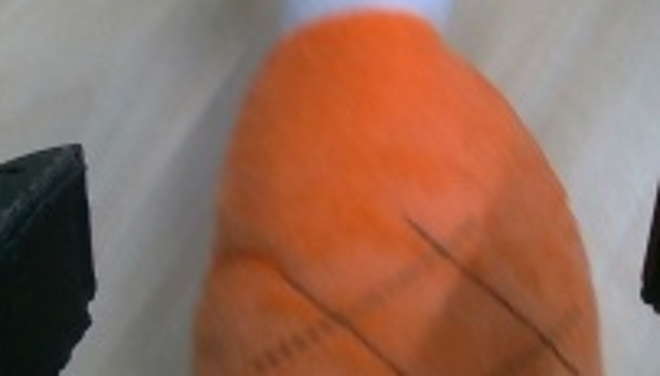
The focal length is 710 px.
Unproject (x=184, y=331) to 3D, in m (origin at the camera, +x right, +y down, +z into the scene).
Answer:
(-0.033, 0.032, 0.162)

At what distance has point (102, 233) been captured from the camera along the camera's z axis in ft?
0.545

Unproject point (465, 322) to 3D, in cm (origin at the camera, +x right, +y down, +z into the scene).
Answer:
(2.2, 2.1, 11.6)

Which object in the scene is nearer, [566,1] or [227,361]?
[227,361]

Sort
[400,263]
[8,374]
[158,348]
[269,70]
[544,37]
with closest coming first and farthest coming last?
[8,374], [400,263], [269,70], [158,348], [544,37]

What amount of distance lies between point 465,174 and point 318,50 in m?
0.036

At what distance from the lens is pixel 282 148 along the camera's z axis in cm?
12.6

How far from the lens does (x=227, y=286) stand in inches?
4.83

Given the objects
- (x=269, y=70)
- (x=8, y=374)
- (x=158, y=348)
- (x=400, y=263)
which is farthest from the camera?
(x=158, y=348)

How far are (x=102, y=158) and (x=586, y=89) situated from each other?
123 mm

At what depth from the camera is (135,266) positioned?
16.5 cm

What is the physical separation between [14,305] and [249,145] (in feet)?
0.209

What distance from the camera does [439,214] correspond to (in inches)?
4.69

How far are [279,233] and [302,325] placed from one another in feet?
0.051

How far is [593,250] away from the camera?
173mm

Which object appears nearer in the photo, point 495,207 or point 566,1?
point 495,207

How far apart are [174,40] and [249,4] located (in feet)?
0.072

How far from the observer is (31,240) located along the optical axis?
78mm

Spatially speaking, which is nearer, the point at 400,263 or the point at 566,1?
the point at 400,263

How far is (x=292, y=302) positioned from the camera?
0.117 m

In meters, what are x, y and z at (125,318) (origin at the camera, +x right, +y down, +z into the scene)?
(-0.047, 0.030, 0.162)

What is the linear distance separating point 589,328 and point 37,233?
94mm

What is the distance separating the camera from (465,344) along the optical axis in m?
0.115
